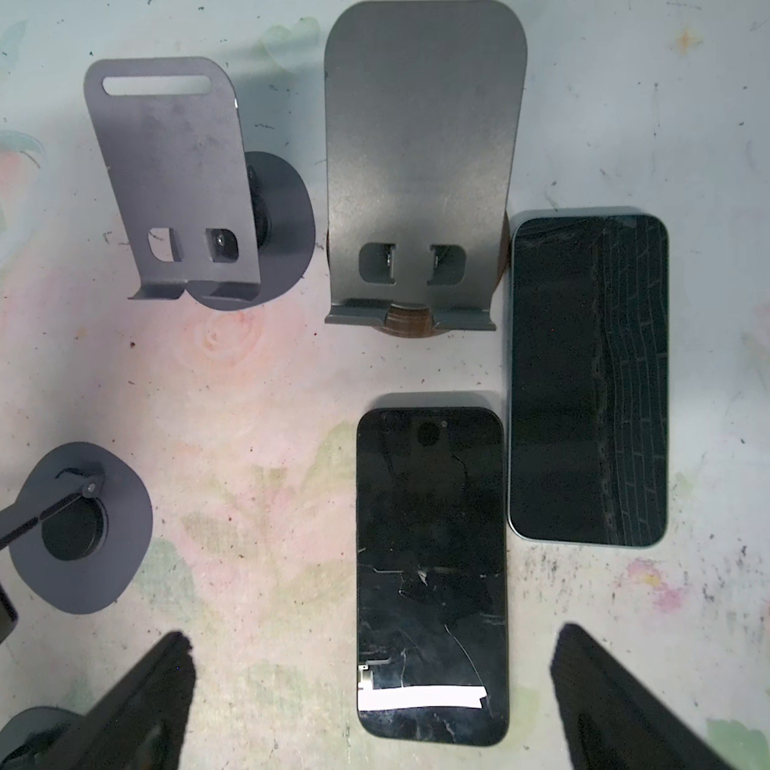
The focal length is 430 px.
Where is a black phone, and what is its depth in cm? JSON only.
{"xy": [430, 455], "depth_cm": 21.4}
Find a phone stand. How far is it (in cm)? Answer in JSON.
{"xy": [217, 210], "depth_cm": 18.3}
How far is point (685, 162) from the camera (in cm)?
21.7
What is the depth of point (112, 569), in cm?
23.7
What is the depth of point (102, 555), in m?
0.238
